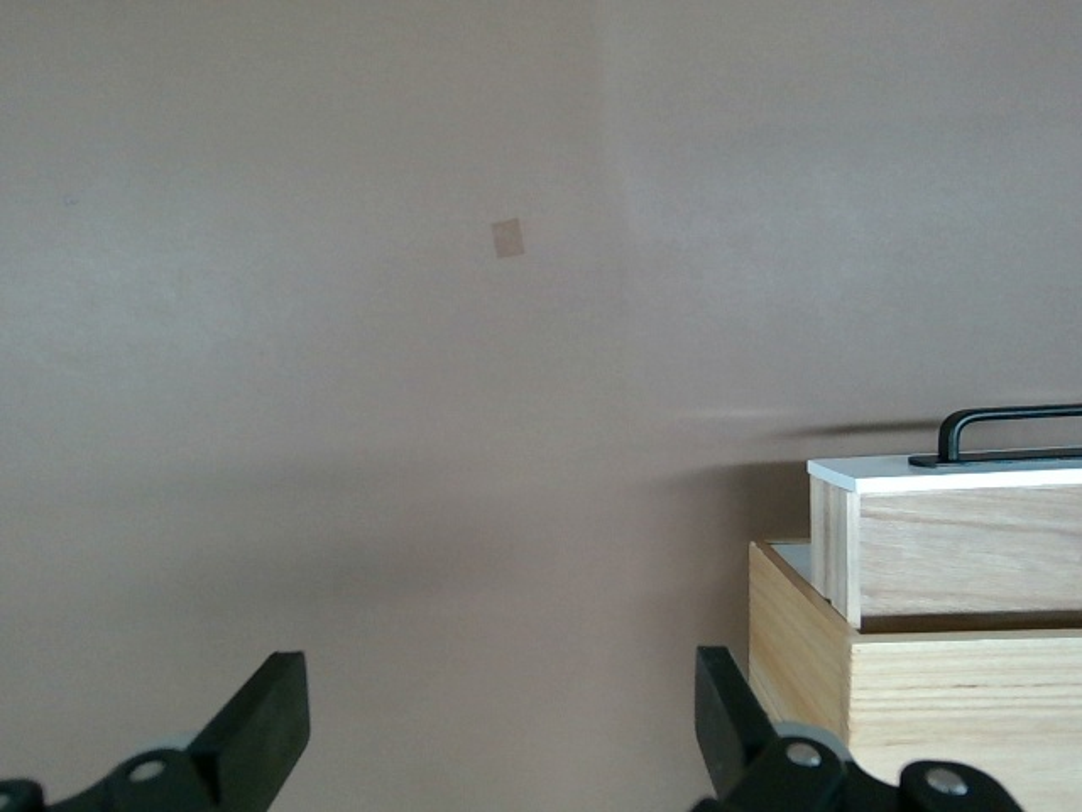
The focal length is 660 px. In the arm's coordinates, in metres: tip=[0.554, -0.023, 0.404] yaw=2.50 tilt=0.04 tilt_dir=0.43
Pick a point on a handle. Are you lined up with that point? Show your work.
Handle: pixel (952, 427)
Where the gripper would land: (543, 426)
Offset right in the image ≈ 0.296 m
Offset up in the image ≈ 0.010 m
Image right, in the arm's axes = (cos(yaw), sin(yaw)) = (cos(2.50), sin(2.50)) = (-0.801, 0.598)
Image up, in the arm's axes = (-sin(yaw), cos(yaw)) = (-0.598, -0.801)
Move = offset right × image right + offset up × image up = 0.296 × (-0.801, 0.598) + 0.010 × (-0.598, -0.801) = (-0.243, 0.169) m
Target = tip + move = (0.554, -0.023) + (-0.243, 0.169) = (0.311, 0.146) m
Length of the move = √((-0.243)² + 0.169²) = 0.296 m
Lined up (within 0.02 m)? 0.296 ≥ 0.02, so no
